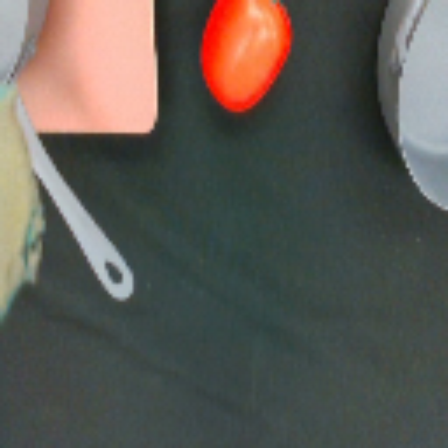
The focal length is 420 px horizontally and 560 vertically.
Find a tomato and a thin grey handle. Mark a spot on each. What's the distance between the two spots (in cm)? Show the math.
Tomato: pixel (243, 50), depth ≈ 25.1 cm
Thin grey handle: pixel (78, 218), depth ≈ 23.1 cm
Offset in the image plane ≈ 11.6 cm
Depth offset = 25.1 - 23.1 = 2.0 cm
Distance = √(offset in the image plane² + depth offset²) = √(11.6² + 2.0²) = 11.8 cm
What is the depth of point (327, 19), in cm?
28.6
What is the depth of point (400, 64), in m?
0.233
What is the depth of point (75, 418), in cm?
38.7
